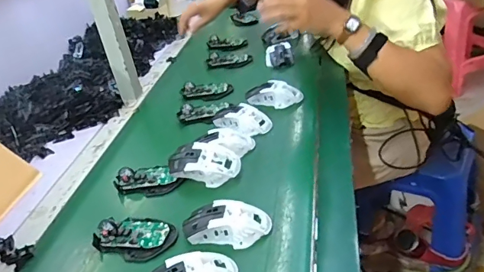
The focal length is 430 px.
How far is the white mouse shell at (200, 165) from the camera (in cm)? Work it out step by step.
Edge pixels: (174, 153), (238, 174)
Actual size ≈ 10.7 cm
Size in pixels = sqrt((238 - 174)^2 + (174 - 153)^2) = 67 px
Distance from the camera = focal length * actual size / size in pixels = 430 * 10.7 / 67 = 68.7 cm
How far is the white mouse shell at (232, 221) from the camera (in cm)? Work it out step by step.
Edge pixels: (184, 221), (270, 231)
Actual size ≈ 11.6 cm
Size in pixels = sqrt((270 - 184)^2 + (231 - 221)^2) = 87 px
Distance from the camera = focal length * actual size / size in pixels = 430 * 11.6 / 87 = 57.3 cm
